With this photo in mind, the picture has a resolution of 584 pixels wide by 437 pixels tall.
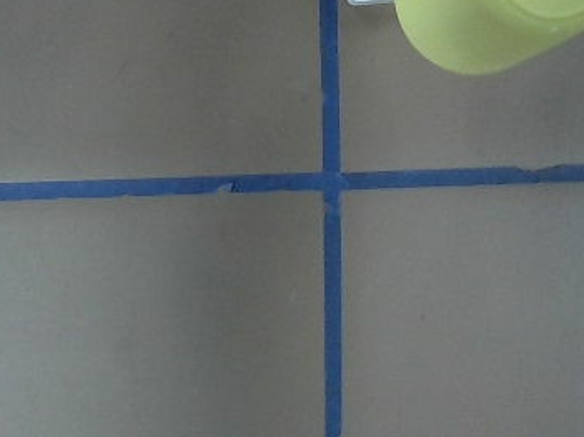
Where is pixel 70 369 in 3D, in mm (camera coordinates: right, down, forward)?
(-127, 87, 436)

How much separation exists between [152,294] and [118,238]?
1.47 inches

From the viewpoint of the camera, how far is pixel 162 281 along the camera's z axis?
1.425ft

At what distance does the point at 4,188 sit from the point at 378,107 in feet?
0.699

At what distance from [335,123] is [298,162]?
0.029 metres

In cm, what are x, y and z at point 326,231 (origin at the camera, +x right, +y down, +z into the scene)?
(1.9, 0.7, 43.8)

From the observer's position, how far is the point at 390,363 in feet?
1.477

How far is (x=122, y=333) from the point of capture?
0.436m

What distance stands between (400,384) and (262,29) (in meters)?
0.216

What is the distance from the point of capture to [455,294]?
0.448m

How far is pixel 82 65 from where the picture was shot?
0.415 meters

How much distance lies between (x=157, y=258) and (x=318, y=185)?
100 millimetres

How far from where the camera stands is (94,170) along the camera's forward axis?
0.423 meters

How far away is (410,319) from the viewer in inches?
17.64

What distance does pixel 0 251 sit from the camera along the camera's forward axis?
424 mm

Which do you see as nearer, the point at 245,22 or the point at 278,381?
the point at 245,22

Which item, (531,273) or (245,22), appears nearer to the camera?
(245,22)

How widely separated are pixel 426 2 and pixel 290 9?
11.8 centimetres

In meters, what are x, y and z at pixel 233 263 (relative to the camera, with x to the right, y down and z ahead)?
(-0.033, 0.025, 0.436)

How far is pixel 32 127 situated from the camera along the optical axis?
0.417 meters

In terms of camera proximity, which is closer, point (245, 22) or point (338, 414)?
point (245, 22)
